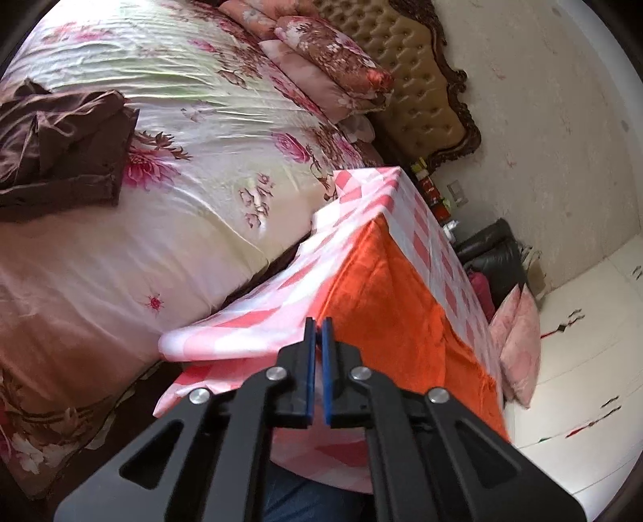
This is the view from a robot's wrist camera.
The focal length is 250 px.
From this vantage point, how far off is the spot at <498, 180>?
I'd say 127.0 cm.
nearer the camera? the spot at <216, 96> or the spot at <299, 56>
Going with the spot at <216, 96>.
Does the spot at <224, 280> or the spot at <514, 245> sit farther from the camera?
It would be the spot at <514, 245>.
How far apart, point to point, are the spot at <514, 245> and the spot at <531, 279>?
~28.6 cm
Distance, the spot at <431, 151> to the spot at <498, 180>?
Best guess: 51.8 cm.
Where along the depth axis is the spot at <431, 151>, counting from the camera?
Estimated at 133.0 cm.
